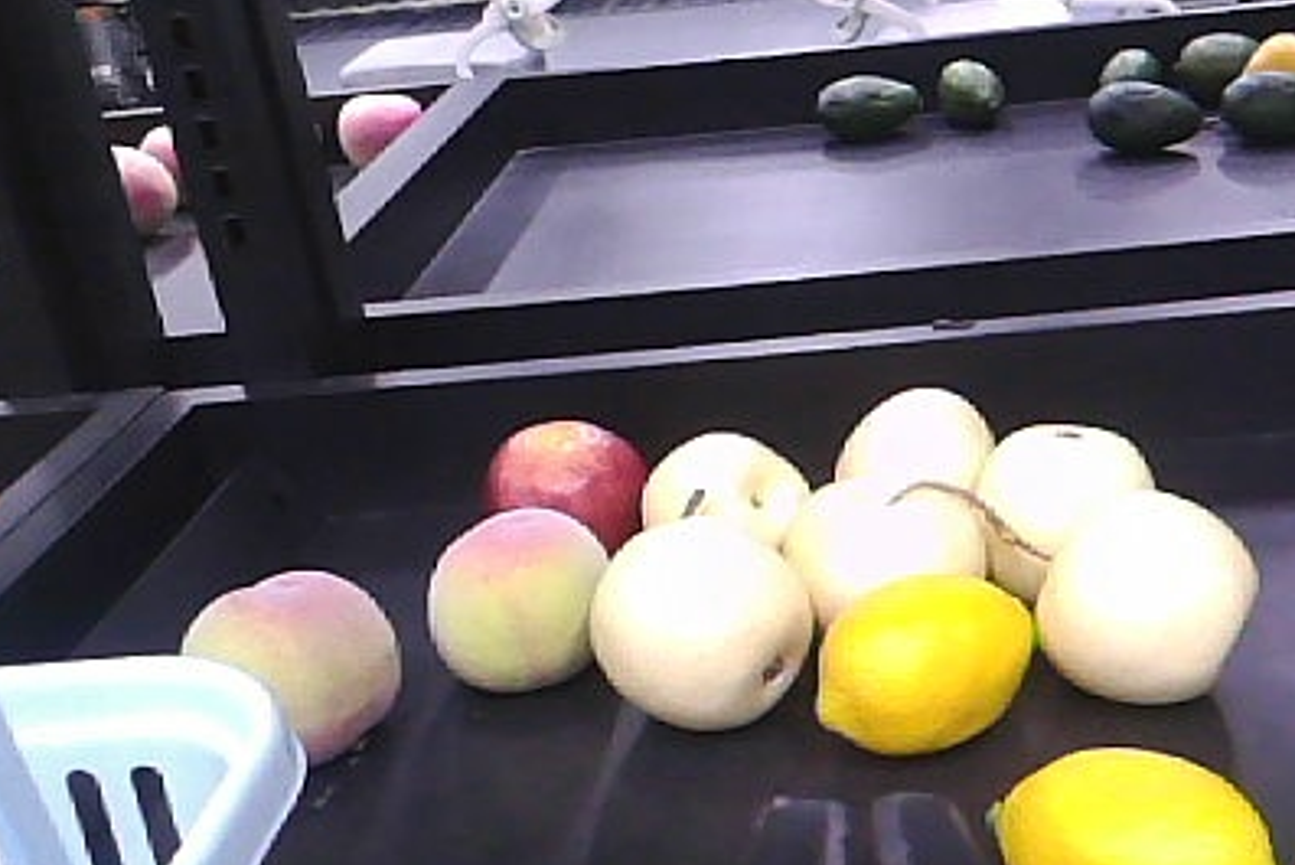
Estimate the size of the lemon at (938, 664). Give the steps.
Physical size ~ 7.8 cm
Endpoints: (820, 664), (1025, 664)
Apparent size = 1025 - 820 = 205 px
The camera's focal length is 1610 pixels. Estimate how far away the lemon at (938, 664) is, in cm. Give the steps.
Distance from the camera = focal length * physical size / apparent size = 1610 * 7.8 / 205 = 61.3 cm
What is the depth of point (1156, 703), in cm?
62.4
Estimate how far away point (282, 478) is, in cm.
85.7
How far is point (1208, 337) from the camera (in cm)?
82.9
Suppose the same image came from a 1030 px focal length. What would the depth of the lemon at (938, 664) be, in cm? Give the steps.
Distance from the camera = focal length * physical size / apparent size = 1030 * 7.8 / 205 = 39.2 cm
